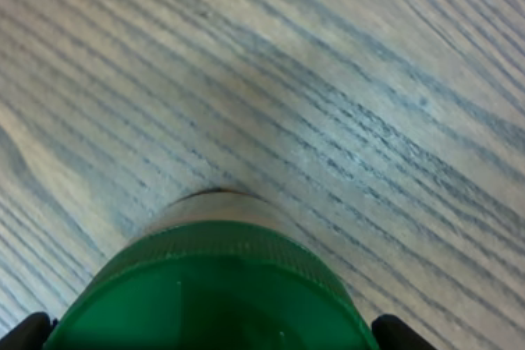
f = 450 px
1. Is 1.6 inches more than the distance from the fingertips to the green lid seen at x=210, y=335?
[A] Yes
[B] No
A
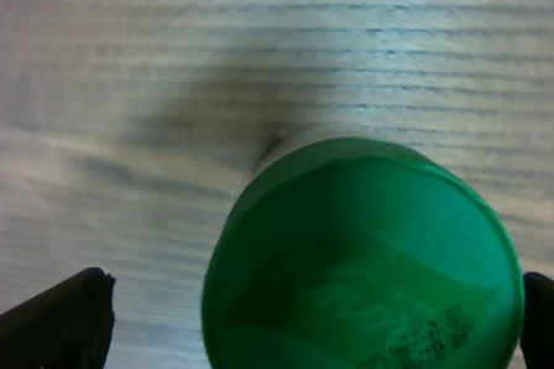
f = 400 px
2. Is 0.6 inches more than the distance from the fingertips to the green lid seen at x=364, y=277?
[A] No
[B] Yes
A
